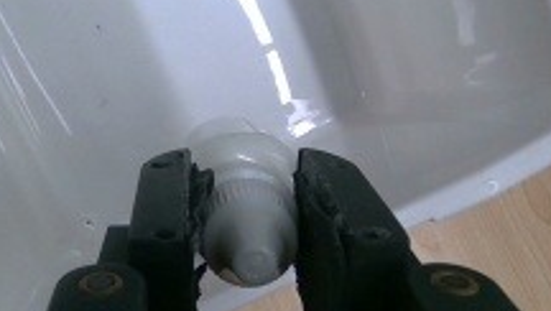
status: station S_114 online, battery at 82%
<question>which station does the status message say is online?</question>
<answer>it says station S_114 is online.</answer>
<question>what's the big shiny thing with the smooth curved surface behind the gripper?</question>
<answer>a white plastic tub or basin</answer>
<question>I need to know which is nearer the camera, pixel x=174, y=189 or pixel x=327, y=57.</question>
<answer>pixel x=174, y=189</answer>
<question>How far does pixel x=327, y=57 sit from the spot at x=246, y=200, in cm?</question>
<answer>17.8</answer>
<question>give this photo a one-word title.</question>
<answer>grasped</answer>
<question>Tell me how far into the scene pixel x=368, y=291 sits, measured from the camera. (in cm)</question>
<answer>8.0</answer>
<question>What's the distance from my viewpoint to the spot at x=246, y=200, in cm?</question>
<answer>9.8</answer>
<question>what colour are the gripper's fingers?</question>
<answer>the gripper's fingers are black.</answer>
